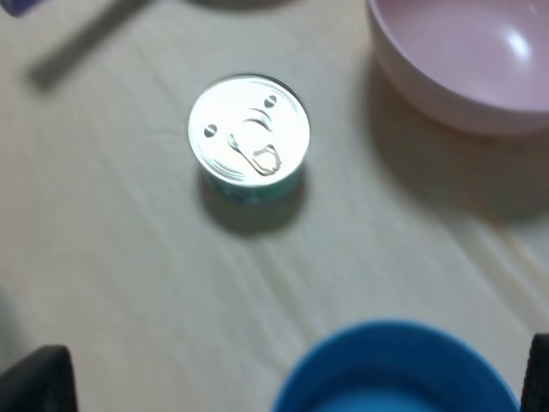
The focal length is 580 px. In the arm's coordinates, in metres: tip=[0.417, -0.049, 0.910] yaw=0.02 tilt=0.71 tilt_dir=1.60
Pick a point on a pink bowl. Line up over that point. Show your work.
Pink bowl: pixel (496, 59)
Going straight down, the gripper lands at: (293, 408)
Error right in the picture ≈ 0.129 m
Error up in the picture ≈ 0.207 m
Picture right, in the arm's axes = (cos(yaw), sin(yaw)) = (cos(0.02), sin(0.02)) = (1.000, 0.020)
Picture up, in the arm's axes = (-sin(yaw), cos(yaw)) = (-0.020, 1.000)
Move = error right × picture right + error up × picture up = 0.129 × (1.000, 0.020) + 0.207 × (-0.020, 1.000) = (0.125, 0.210) m
Target = tip + move = (0.417, -0.049) + (0.125, 0.210) = (0.542, 0.161) m
Length of the move = √(0.125² + 0.210²) = 0.244 m
Lined up to begin with (within 0.02 m)? 0.244 ≥ 0.02, so no
